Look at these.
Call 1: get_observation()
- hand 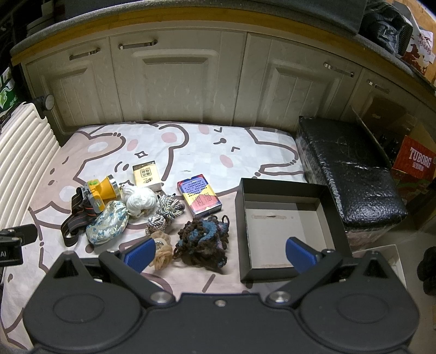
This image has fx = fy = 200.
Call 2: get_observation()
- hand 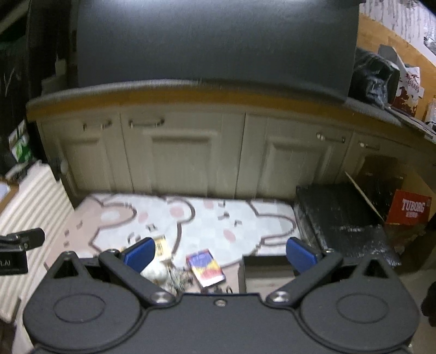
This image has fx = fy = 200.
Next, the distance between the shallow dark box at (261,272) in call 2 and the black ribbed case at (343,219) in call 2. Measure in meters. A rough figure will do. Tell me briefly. ~0.27 m
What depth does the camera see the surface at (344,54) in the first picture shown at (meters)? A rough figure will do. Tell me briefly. It's about 0.38 m away.
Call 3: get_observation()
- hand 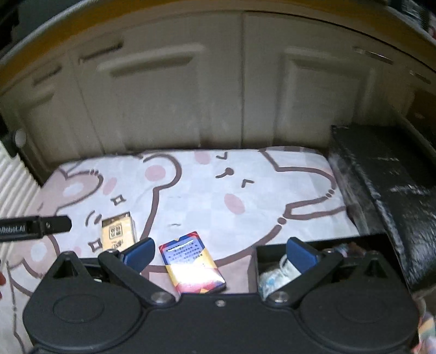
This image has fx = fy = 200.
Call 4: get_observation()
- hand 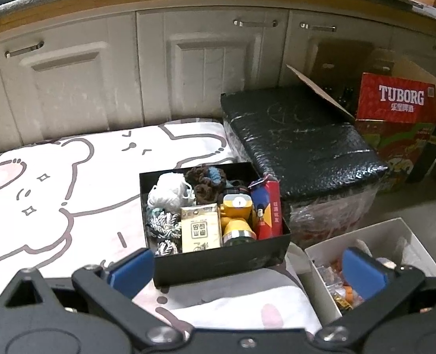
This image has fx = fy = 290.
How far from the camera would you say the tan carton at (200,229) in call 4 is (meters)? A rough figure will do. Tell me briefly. Somewhere near 0.39 m.
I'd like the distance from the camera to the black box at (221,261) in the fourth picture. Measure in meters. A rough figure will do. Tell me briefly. 0.38 m or so.
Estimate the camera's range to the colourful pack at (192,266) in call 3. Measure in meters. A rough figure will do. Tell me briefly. Its depth is about 0.24 m.
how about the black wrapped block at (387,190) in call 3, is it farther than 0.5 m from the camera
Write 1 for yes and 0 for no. 0
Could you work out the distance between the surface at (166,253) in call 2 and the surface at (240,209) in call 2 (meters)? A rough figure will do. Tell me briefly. ~0.28 m
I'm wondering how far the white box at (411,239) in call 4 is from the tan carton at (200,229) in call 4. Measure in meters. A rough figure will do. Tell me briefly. They're about 0.46 m apart.
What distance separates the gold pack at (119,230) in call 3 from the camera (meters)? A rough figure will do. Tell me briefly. It's roughly 0.27 m from the lens.
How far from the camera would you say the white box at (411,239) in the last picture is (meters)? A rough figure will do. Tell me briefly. Roughly 0.53 m from the viewpoint.
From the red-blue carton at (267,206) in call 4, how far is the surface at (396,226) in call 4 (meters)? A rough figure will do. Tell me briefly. About 0.36 m apart.
